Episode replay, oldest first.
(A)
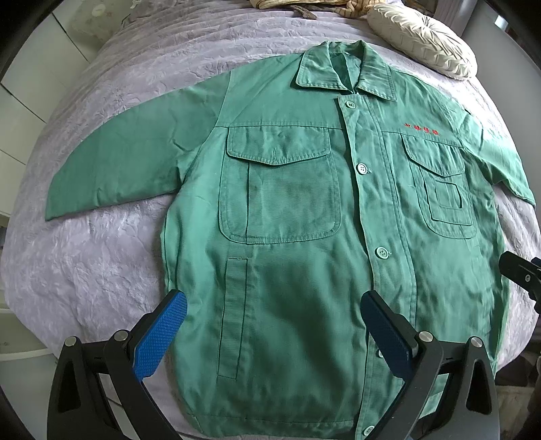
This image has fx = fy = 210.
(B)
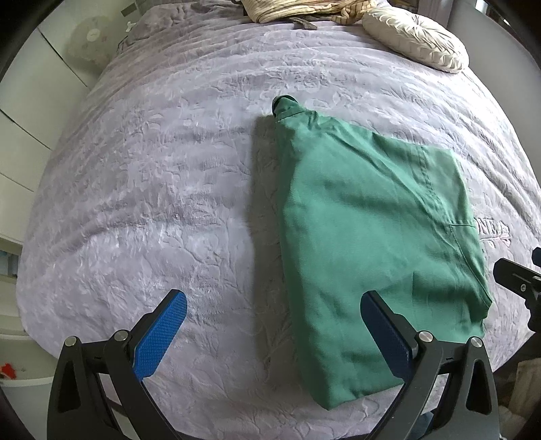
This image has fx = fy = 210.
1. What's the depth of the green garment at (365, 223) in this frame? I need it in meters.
0.19
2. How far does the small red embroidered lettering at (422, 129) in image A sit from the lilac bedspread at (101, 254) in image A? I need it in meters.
0.53
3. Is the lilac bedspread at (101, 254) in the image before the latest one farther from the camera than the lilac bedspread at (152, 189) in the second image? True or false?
false
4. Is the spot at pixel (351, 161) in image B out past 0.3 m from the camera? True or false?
false
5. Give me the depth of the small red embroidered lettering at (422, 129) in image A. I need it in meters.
0.24
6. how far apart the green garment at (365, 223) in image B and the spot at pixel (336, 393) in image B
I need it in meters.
0.16
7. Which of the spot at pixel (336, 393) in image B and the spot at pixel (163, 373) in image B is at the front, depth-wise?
spot at pixel (336, 393) in image B
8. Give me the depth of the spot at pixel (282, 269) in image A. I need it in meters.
0.20
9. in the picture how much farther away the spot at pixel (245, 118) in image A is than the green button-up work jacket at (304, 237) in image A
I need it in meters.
0.05
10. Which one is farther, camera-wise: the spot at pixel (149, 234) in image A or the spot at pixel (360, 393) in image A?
spot at pixel (149, 234) in image A
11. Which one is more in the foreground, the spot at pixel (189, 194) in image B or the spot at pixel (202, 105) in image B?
spot at pixel (189, 194) in image B
